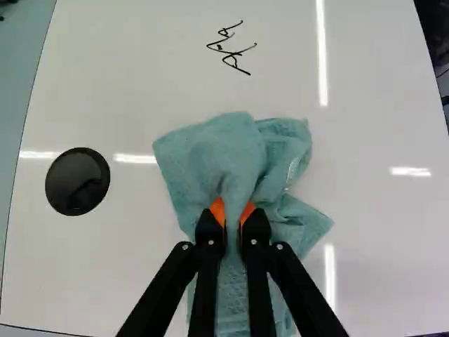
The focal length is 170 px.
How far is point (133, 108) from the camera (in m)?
0.232
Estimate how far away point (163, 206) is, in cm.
21.2
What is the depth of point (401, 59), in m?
0.237
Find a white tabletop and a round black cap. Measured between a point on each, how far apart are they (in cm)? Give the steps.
White tabletop: at (105, 267), depth: about 20.2 cm
Round black cap: at (78, 181), depth: about 21.7 cm
Difference across the image: about 11.5 cm
Depth difference = 21.7 - 20.2 = 1.5 cm
Total distance = sqrt(difference across the image^2 + depth difference^2) = sqrt(11.5^2 + 1.5^2) = 11.6 cm
